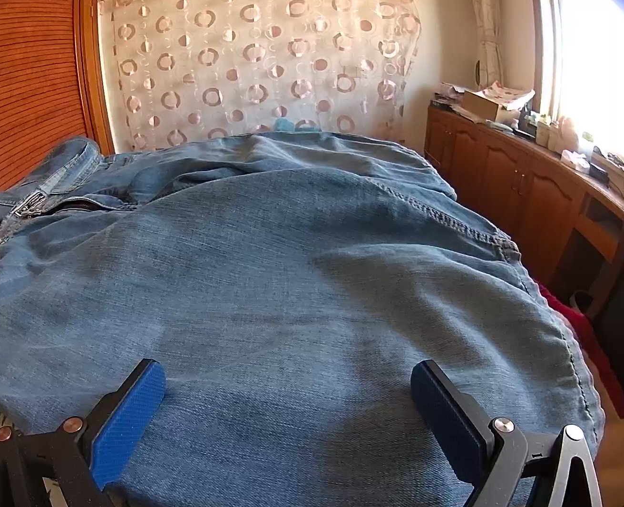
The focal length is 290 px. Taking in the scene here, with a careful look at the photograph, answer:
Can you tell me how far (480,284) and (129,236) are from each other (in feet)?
0.628

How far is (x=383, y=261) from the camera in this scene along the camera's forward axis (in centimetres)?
15.6

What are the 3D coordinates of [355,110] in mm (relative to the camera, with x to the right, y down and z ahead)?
(313, -983, 1834)

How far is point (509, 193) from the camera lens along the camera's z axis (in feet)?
3.679

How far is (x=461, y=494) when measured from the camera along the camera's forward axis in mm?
63

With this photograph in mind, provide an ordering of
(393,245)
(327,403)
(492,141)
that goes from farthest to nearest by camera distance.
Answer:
(492,141) > (393,245) > (327,403)

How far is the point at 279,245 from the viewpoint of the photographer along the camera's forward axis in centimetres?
16.2

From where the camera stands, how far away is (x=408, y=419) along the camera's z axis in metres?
0.091

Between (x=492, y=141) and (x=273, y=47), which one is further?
(x=273, y=47)

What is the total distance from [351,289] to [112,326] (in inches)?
4.80

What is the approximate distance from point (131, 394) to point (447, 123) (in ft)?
6.594

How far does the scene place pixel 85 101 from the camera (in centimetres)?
89.2

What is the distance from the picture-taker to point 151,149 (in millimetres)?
1895

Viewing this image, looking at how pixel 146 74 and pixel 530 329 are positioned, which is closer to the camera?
pixel 530 329

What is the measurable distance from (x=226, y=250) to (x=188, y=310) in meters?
0.039

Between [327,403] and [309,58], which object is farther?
[309,58]

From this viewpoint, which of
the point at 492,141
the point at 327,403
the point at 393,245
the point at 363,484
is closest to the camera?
the point at 363,484

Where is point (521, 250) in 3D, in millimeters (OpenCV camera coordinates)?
(931, -35, 1064)

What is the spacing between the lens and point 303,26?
59.03 inches

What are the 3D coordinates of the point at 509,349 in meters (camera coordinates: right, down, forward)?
(0.096, 0.043, 0.112)

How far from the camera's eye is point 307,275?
0.510 feet

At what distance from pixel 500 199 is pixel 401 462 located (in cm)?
146.7

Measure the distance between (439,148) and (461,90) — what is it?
453 mm
